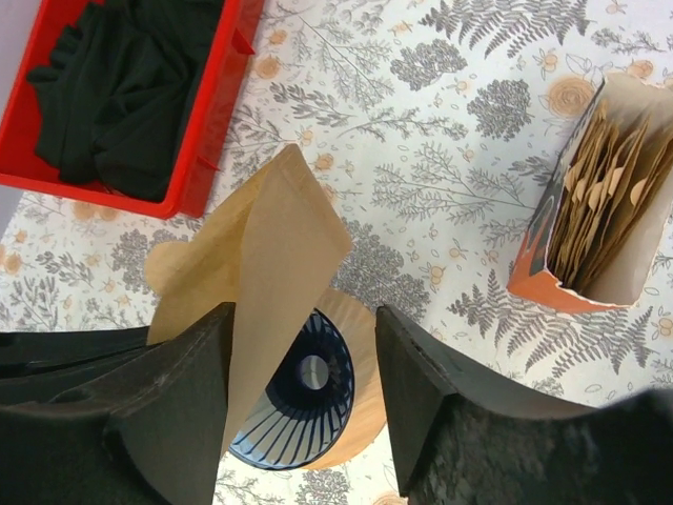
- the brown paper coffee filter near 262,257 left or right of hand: Left
